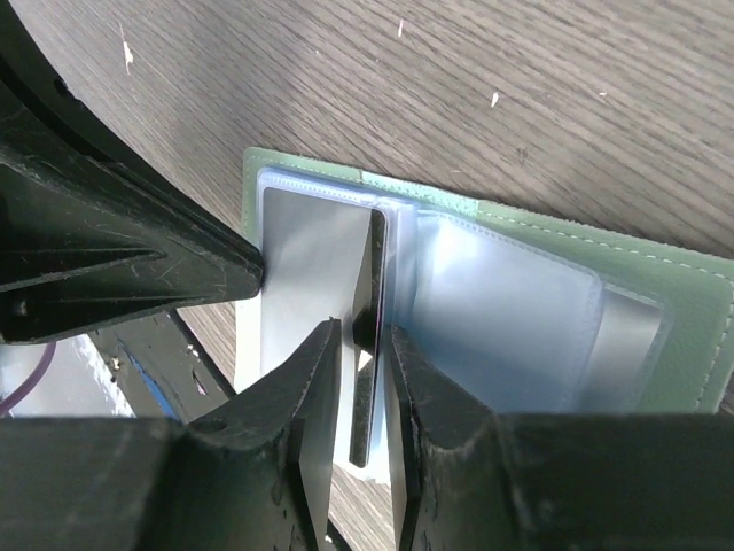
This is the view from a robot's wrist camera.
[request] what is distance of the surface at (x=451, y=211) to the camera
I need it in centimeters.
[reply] 13.2 cm
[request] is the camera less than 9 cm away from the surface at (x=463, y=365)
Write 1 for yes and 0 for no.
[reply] 0
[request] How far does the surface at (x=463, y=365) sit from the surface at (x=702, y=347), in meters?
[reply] 0.055 m
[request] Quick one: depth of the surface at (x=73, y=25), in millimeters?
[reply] 271 mm
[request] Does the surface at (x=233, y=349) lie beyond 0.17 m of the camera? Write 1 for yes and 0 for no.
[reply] 1
